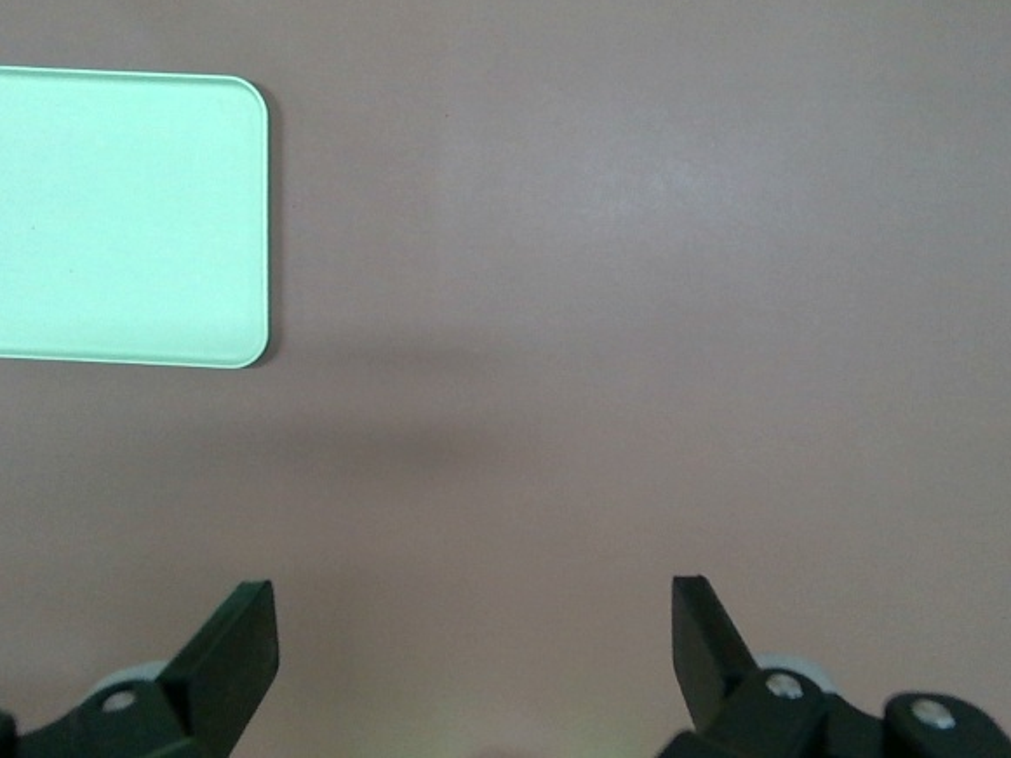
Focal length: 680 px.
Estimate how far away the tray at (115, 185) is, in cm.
63.0
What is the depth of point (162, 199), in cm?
62.0
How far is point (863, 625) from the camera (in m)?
0.66
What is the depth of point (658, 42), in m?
0.59
